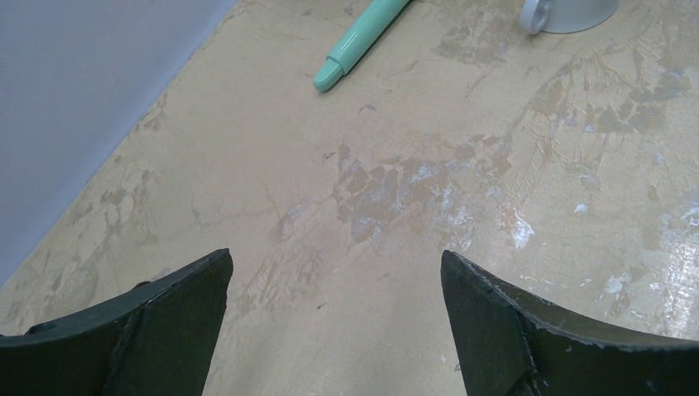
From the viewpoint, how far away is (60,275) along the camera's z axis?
0.45m

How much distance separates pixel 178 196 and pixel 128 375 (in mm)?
398

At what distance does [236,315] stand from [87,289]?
0.22 m

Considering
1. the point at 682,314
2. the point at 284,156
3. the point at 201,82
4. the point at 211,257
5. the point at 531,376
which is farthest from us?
the point at 201,82

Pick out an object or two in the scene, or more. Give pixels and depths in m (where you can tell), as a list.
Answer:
- pale mug [569,11]
- counter [413,165]: 0.342 m
- teal marker [363,37]: 0.417 m

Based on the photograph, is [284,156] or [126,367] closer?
[126,367]

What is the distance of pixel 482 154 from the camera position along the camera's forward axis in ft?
1.06

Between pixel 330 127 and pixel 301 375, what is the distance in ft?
0.83

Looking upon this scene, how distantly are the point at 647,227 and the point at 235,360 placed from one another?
1.136 feet

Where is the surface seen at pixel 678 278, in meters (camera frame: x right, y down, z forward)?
(0.216, 0.051, 0.233)

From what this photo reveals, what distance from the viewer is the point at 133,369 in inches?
3.16

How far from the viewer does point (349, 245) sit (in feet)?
1.07

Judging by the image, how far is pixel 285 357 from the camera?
0.983ft

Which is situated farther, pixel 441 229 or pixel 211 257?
pixel 441 229

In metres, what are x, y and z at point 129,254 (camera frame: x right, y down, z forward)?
(-0.270, 0.064, 0.420)

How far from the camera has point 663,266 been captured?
0.785 ft

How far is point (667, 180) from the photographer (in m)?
0.26

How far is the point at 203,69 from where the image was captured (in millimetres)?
551
